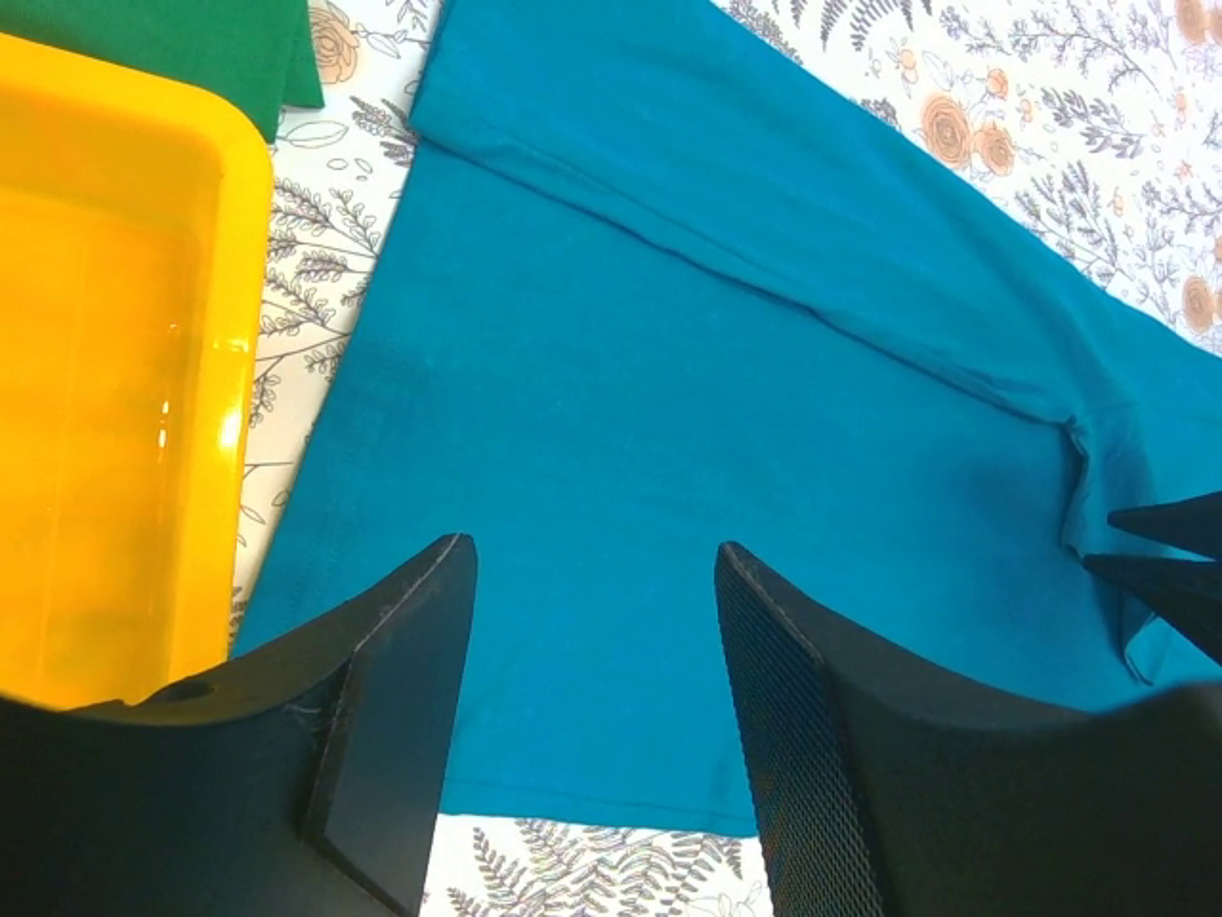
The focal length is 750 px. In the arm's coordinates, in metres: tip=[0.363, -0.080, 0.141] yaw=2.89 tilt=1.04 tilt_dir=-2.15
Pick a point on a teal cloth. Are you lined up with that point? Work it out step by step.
Teal cloth: at (684, 310)
Spot straight below the gripper: (420, 542)
Offset right in the image ≈ 0.107 m
Offset up in the image ≈ 0.096 m
Image right, in the arm's axes = (cos(yaw), sin(yaw)) = (cos(2.89), sin(2.89)) = (-0.969, 0.249)
Image up, in the arm's axes = (-sin(yaw), cos(yaw)) = (-0.249, -0.969)
Move = offset right × image right + offset up × image up = 0.107 × (-0.969, 0.249) + 0.096 × (-0.249, -0.969) = (-0.128, -0.066) m
Goal = tip + move = (0.363, -0.080) + (-0.128, -0.066) = (0.235, -0.146) m
Length of the move = √((-0.128)² + (-0.066)²) = 0.144 m
Lined up (within 0.02 m)? 0.144 ≥ 0.02, so no
